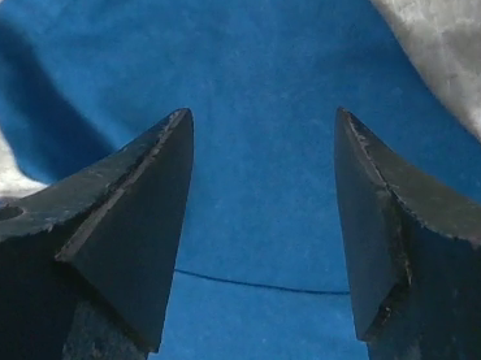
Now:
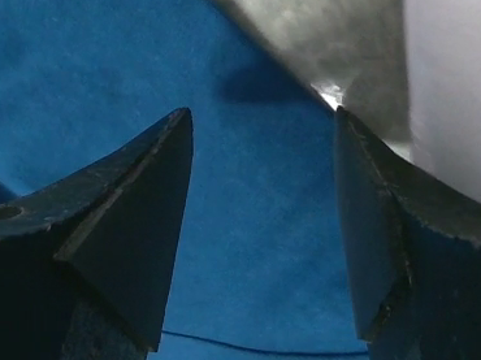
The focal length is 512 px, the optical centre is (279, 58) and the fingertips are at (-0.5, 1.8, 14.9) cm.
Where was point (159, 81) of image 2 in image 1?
[265, 22]
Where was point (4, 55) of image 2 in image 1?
out of view
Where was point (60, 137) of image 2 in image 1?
[156, 69]
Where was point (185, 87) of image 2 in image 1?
[288, 29]
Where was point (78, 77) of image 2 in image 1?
[187, 14]
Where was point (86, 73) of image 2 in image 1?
[196, 11]
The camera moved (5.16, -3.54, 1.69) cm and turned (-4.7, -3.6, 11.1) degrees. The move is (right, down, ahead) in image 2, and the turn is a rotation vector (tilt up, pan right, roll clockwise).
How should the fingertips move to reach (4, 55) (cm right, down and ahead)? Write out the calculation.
Match in image 1: out of view, so can't triangulate
Depth by eye: about 18.1 cm
Right of the camera = (x - centre x) * depth / focal length = (4 - 279) * 18.1 / 512 = -9.7 cm
Down from the camera = (y - centre y) * depth / focal length = (55 - 58) * 18.1 / 512 = -0.1 cm
Offset = (right, down, depth) - fingertips = (-9.7, -0.1, 18.1) - (-0.5, 1.8, 14.9) = (-9.2, -1.9, 3.2) cm
Is that point where the fingertips would close? no
